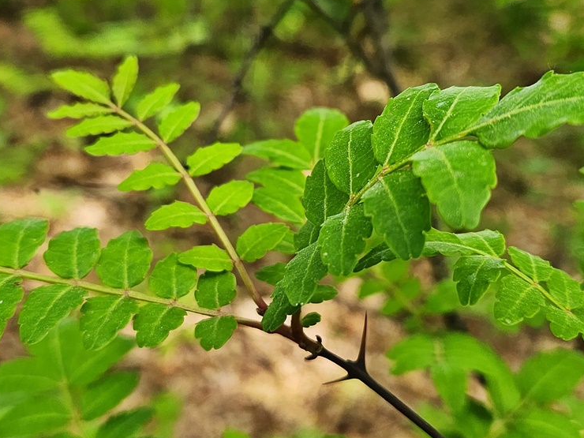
pixel (5, 252) z distance from camera: 11.8 cm.
range offset pixel (49, 378) behind pixel (505, 264): 5.4 cm.
true distance the sharp curved thorn seen at (363, 344) to pixel (394, 199): 4.7 cm.
